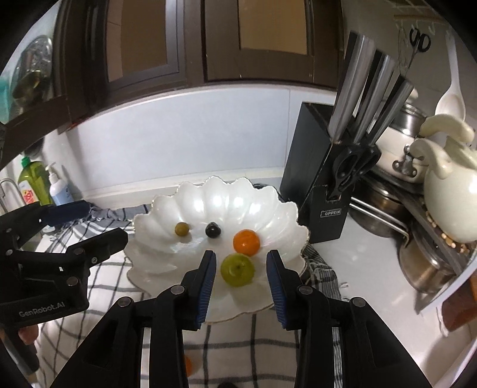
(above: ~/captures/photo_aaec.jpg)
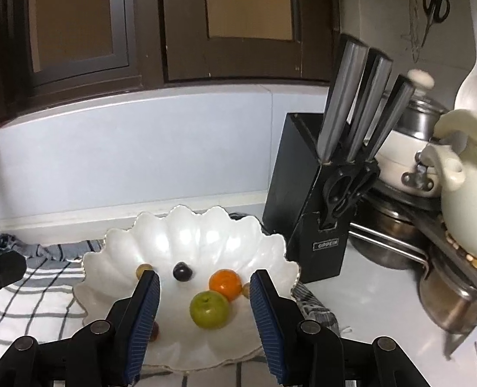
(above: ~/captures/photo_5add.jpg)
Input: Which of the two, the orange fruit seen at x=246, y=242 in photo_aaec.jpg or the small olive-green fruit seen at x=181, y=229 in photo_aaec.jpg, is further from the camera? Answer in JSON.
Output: {"result": "small olive-green fruit"}
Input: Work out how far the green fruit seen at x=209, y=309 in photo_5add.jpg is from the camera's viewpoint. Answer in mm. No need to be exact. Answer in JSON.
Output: {"result_mm": 283}
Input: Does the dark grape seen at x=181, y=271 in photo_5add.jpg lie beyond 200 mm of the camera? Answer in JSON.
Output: {"result": true}
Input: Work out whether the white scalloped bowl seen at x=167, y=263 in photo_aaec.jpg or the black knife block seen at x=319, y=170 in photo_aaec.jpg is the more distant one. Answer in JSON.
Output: {"result": "white scalloped bowl"}
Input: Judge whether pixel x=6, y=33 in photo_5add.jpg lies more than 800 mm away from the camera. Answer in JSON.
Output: {"result": false}
